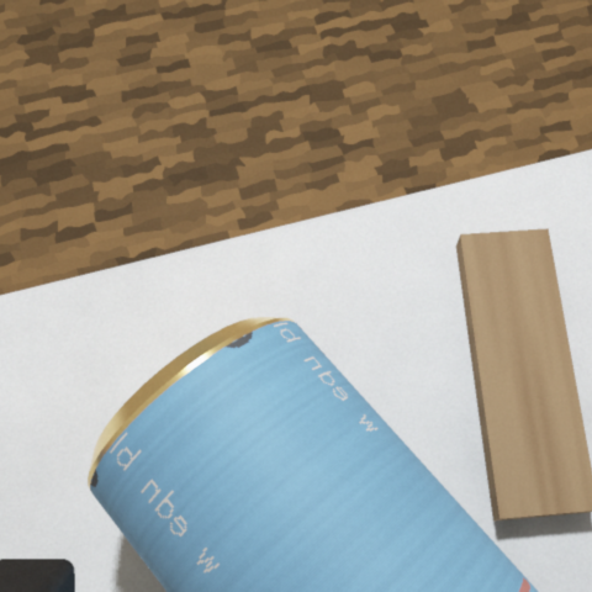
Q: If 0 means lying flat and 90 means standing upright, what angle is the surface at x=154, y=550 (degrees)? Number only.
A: 57
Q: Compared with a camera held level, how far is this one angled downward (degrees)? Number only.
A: 70
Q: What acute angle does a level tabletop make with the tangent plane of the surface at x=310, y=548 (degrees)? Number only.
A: 0
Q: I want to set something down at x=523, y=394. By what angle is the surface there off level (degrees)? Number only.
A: 0
